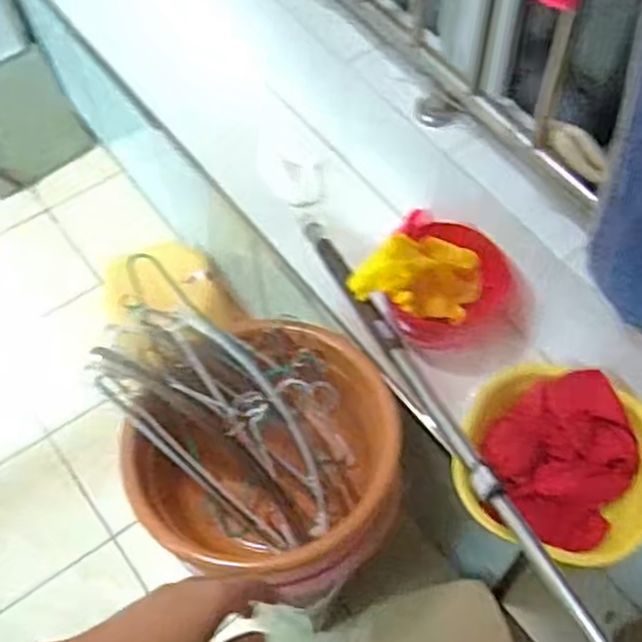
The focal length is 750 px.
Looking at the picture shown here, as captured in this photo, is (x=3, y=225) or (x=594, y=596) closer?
(x=594, y=596)

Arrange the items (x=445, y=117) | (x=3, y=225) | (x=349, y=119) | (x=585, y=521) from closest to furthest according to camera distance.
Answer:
(x=585, y=521) < (x=445, y=117) < (x=349, y=119) < (x=3, y=225)

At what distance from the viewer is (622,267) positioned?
932 mm

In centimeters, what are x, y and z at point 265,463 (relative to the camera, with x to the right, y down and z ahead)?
(-7.9, 20.6, 107.8)

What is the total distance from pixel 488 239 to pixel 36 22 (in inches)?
52.19

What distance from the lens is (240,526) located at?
112.9 centimetres

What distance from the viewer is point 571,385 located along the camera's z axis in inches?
40.18

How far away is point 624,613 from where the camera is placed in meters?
1.303

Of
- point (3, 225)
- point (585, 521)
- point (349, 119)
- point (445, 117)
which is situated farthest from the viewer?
point (3, 225)

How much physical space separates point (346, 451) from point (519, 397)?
0.291m

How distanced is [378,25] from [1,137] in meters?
1.178

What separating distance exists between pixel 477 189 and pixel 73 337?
108.8 cm

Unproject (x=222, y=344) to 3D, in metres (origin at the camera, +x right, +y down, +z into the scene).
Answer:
(-0.134, 0.035, 1.054)

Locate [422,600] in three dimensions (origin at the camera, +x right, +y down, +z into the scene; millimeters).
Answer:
(162, 449, 1163)

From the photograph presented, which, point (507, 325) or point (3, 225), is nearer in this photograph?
point (507, 325)

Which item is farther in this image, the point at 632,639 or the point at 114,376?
the point at 632,639

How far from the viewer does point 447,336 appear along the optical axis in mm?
1265

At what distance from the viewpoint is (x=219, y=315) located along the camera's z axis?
1691mm

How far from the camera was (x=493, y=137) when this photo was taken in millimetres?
1080

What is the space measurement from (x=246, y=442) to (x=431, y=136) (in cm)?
53.2

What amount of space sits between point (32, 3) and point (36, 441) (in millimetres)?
1023

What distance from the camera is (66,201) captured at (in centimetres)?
202.3

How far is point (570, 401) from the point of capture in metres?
1.023
